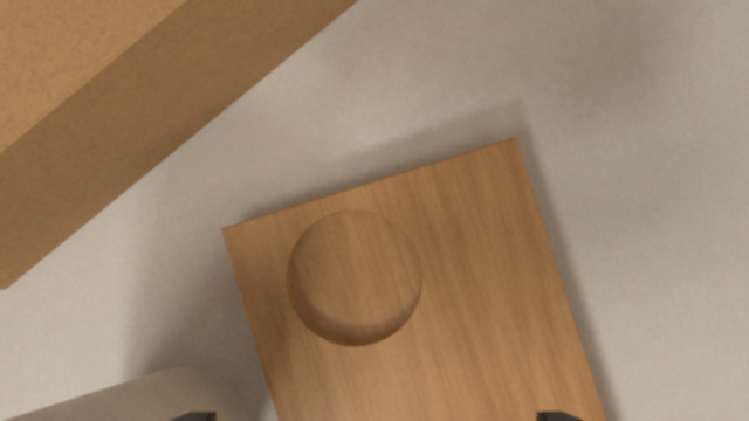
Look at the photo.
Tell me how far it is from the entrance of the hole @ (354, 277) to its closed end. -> 7 millimeters
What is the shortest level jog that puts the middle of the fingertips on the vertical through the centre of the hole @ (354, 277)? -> 25 millimeters
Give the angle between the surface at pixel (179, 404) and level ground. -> 84°
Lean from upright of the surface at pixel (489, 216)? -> 90°
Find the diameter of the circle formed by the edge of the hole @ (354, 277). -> 43 millimeters
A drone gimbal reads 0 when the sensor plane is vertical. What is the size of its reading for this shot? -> 87°
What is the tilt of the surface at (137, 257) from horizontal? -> 0°
